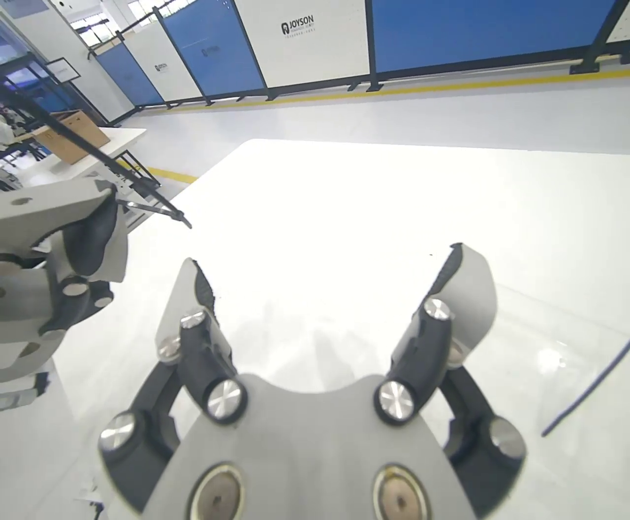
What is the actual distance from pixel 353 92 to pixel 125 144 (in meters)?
1.92

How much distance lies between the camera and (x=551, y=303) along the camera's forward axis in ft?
0.67

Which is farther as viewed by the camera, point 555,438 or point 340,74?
point 340,74

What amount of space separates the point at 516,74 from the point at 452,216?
84.54 inches

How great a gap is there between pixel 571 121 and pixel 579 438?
1802 millimetres

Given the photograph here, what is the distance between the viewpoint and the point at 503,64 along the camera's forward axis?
1.60 m

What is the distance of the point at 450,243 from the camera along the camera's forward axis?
266 millimetres

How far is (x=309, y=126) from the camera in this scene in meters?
1.97

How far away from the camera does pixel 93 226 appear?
9.9cm

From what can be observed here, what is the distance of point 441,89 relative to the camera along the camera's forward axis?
174.0 cm

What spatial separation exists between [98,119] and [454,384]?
5.71 m

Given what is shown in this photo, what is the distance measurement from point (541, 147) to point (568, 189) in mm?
1343

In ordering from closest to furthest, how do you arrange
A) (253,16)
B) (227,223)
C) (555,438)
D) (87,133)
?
(555,438) → (227,223) → (87,133) → (253,16)

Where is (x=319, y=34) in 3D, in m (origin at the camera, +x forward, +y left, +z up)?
(1.969, -0.002, 1.932)

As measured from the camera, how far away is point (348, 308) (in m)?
0.25

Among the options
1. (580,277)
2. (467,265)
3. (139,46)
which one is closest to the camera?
(467,265)

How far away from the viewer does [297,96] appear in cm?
244.2

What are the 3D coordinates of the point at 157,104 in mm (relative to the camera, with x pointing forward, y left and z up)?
(3685, 2733, 2467)

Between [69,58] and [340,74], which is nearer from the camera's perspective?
[340,74]

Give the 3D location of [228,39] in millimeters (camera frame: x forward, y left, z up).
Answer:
(2378, 989, 2294)

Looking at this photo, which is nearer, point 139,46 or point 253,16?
point 253,16

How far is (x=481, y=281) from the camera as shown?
0.08 meters

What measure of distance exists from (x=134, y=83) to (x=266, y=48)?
287.7 centimetres
